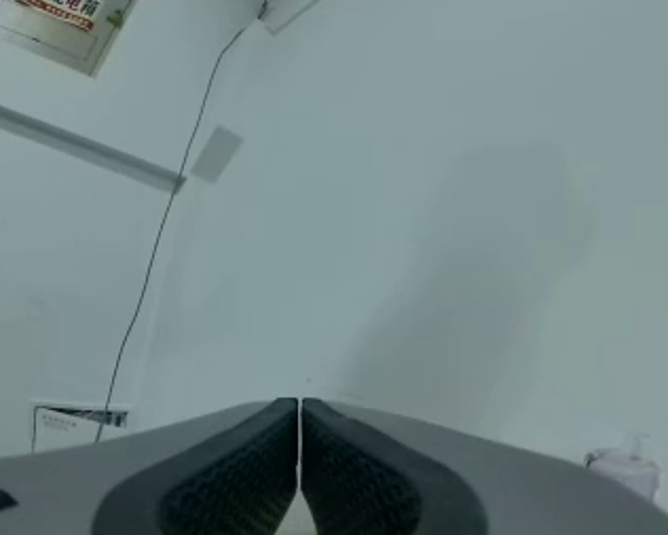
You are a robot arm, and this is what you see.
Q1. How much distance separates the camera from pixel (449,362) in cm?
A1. about 43.9 cm

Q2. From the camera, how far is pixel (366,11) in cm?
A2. about 70.6 cm

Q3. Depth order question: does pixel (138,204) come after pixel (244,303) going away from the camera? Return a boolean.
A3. true

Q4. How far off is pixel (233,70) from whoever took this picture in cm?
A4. about 99.5 cm

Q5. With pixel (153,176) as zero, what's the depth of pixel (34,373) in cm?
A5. about -25.3 cm

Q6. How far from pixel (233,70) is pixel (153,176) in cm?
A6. about 48.7 cm

